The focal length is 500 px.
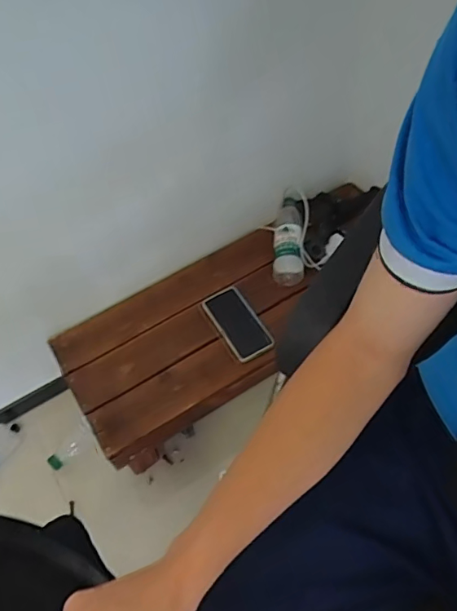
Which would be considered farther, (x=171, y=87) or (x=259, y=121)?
(x=259, y=121)

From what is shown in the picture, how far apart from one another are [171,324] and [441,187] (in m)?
0.75

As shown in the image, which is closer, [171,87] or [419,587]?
[419,587]

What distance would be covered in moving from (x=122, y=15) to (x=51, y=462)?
0.86 metres

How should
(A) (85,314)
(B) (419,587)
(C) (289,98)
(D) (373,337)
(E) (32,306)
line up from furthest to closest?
(A) (85,314)
(E) (32,306)
(C) (289,98)
(B) (419,587)
(D) (373,337)

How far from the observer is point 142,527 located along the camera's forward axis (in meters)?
1.01

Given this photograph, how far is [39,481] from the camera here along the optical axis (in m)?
1.02

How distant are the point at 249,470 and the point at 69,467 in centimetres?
76.4

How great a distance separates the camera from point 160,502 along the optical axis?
3.376ft

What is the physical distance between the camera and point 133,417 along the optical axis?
0.91 m

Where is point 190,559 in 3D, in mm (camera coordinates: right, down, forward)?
(-28, 189, 367)

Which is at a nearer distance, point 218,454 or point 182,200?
point 182,200

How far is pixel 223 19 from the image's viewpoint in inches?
24.16

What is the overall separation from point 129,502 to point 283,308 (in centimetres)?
50.6

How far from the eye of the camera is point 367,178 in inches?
47.20

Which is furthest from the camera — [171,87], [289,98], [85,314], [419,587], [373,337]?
[85,314]

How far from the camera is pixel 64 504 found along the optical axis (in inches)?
40.01

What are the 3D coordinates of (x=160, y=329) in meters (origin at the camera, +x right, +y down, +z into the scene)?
(-0.136, 0.048, 1.013)

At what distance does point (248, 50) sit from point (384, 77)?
1.294 ft

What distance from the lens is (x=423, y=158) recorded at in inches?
12.45

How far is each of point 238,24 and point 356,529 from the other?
23.53 inches

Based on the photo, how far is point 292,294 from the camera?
1038 mm

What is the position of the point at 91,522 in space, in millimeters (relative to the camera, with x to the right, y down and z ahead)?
(-273, 434, 992)
